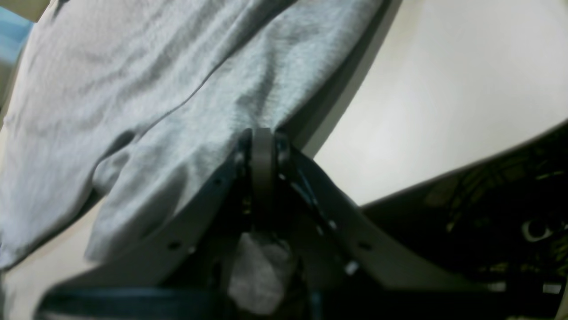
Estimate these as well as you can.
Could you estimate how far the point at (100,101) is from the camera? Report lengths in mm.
224 millimeters

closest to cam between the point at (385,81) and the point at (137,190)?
the point at (385,81)

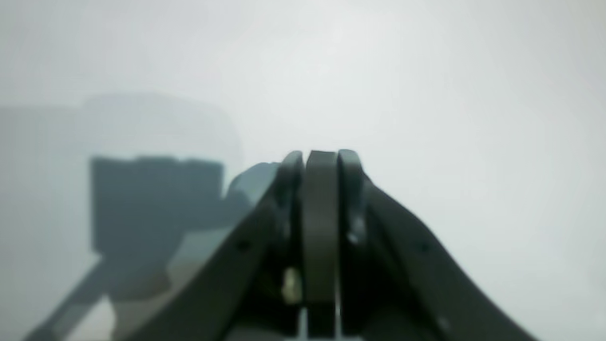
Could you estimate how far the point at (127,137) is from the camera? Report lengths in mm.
149 millimeters

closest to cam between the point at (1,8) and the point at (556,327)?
the point at (1,8)

